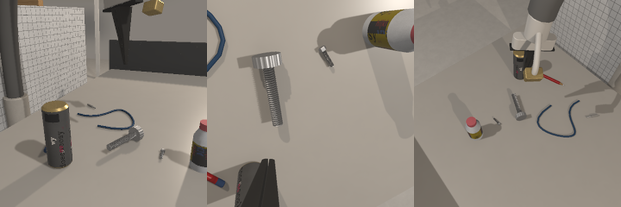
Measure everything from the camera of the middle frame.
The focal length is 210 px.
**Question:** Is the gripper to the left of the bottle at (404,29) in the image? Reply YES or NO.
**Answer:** YES

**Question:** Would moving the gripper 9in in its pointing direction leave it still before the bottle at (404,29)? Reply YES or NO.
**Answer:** NO

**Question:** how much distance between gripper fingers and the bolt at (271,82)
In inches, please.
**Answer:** 6.7in

